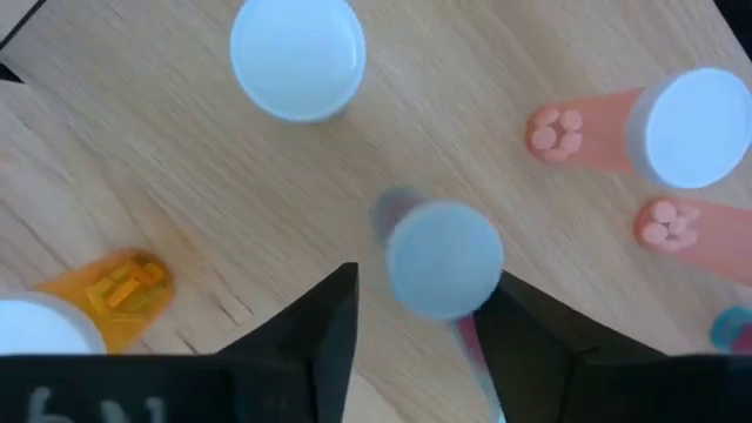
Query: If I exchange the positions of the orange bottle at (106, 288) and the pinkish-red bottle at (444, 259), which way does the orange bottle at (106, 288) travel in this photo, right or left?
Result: Right
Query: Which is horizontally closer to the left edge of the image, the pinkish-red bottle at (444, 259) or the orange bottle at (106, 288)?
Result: The orange bottle
